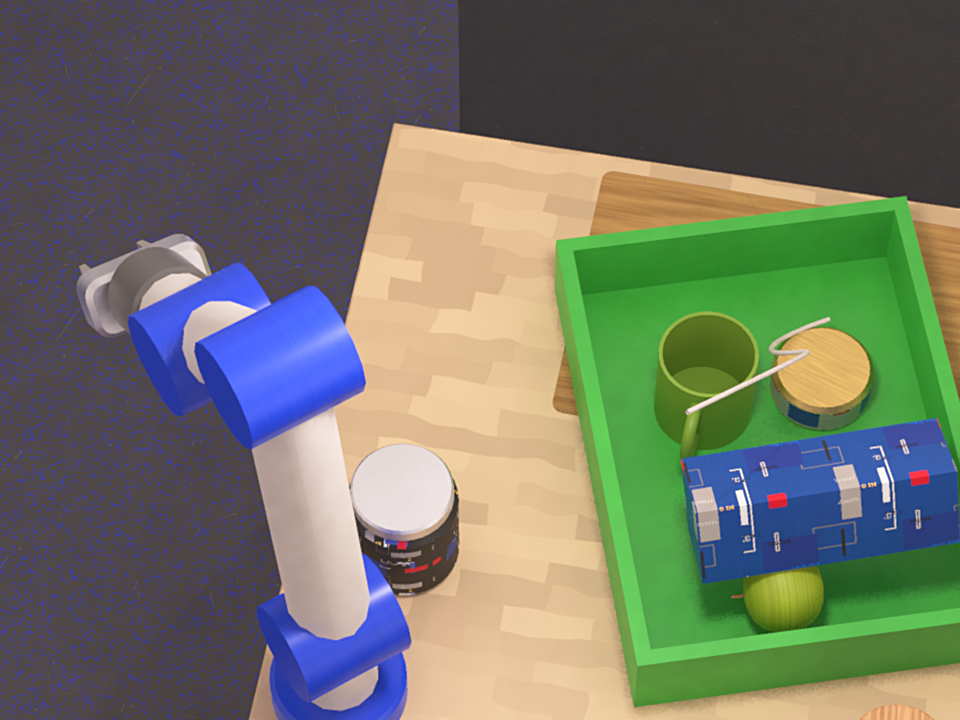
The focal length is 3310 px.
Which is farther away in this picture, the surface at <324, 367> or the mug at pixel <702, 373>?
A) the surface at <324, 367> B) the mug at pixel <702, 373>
B)
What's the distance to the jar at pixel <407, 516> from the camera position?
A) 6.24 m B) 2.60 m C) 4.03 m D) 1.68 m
B)
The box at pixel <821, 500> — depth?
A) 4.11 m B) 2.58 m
B)
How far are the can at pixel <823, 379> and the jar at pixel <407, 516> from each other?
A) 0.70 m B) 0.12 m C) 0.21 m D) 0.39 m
D)
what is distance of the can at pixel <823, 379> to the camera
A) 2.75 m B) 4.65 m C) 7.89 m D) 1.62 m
A)
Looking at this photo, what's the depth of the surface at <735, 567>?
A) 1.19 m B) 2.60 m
B)
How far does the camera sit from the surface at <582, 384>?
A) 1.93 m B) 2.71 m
B)
